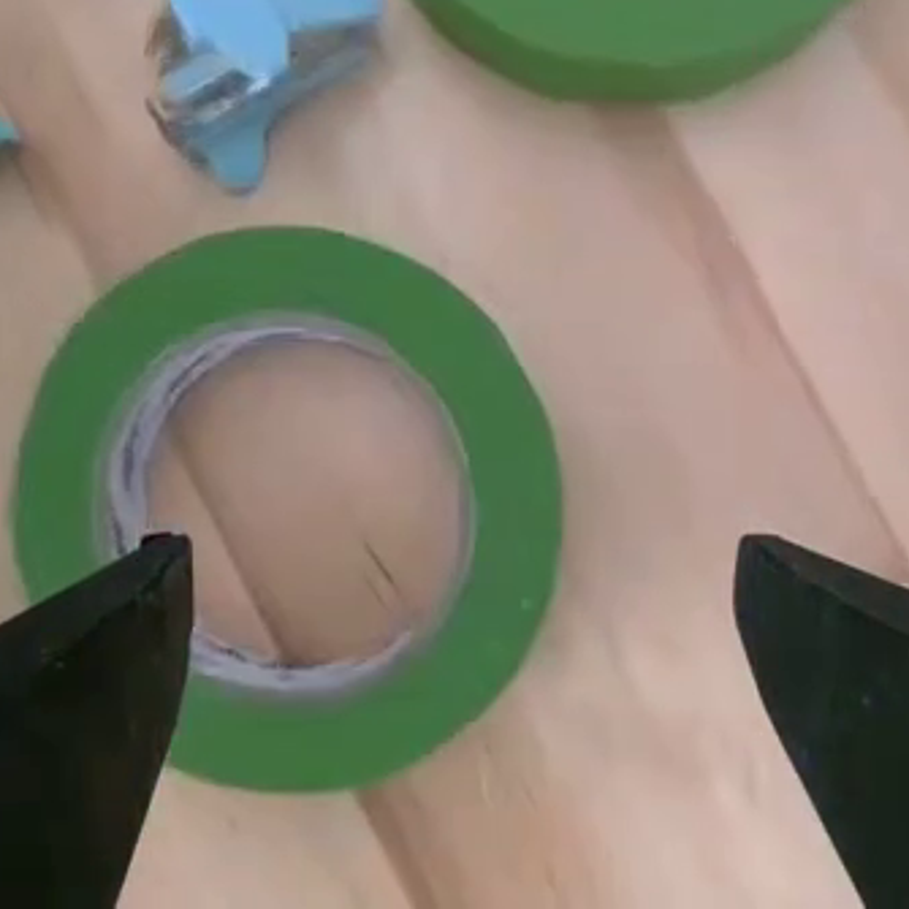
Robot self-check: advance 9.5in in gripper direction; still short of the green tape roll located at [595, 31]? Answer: nope
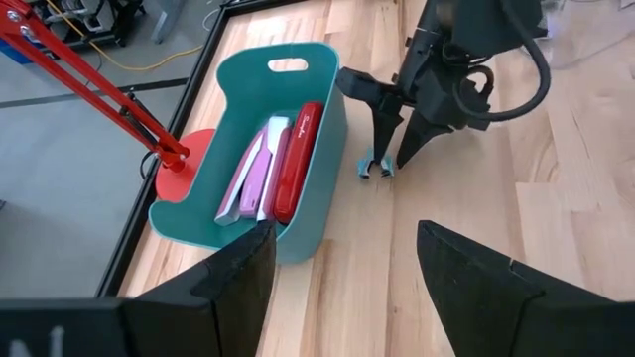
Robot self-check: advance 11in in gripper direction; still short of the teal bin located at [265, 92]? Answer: yep
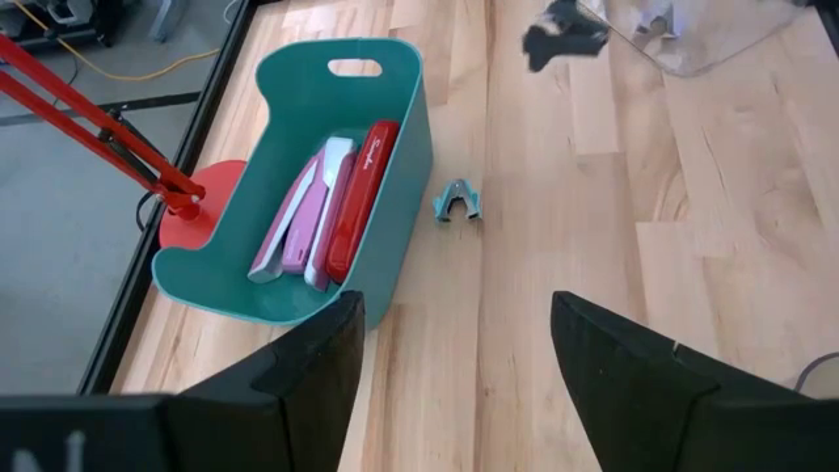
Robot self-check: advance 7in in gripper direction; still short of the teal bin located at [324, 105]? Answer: yep
